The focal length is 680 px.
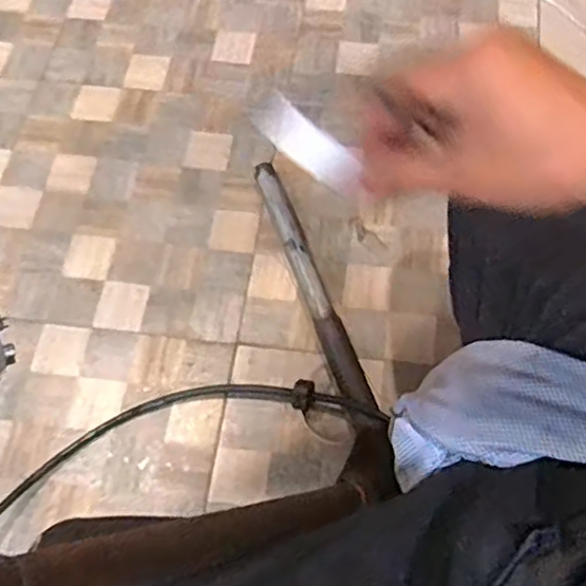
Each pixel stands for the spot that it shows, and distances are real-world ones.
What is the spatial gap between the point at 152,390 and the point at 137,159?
36.2cm

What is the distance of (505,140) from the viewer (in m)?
0.283

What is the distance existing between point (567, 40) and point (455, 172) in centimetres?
89.8

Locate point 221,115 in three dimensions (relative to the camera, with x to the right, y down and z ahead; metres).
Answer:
(-0.110, -0.281, 1.065)

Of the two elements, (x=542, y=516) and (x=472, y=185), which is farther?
(x=542, y=516)

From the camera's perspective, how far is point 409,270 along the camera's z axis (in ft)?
3.026

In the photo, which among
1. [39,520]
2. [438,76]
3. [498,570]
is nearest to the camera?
[438,76]

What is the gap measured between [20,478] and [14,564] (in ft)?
1.742

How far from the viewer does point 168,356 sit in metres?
0.927

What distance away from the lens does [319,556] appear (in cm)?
53.4

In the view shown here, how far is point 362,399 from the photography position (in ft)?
2.814

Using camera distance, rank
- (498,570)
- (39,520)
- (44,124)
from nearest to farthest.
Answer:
1. (498,570)
2. (39,520)
3. (44,124)

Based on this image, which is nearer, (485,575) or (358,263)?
(485,575)

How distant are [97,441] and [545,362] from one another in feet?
1.906

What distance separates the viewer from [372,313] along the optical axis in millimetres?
909

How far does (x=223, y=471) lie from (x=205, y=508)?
0.151 ft

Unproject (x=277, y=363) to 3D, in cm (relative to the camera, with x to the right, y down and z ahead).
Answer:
(-1.8, 9.0, 90.0)

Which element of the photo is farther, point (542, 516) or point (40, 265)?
point (40, 265)

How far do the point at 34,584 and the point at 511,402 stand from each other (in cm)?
36.4

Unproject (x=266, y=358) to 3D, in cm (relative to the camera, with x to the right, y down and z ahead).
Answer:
(-3.2, 8.3, 90.5)

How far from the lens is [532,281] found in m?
0.577

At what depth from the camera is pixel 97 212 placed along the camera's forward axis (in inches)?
39.76

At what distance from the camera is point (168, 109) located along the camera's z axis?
108.4 cm
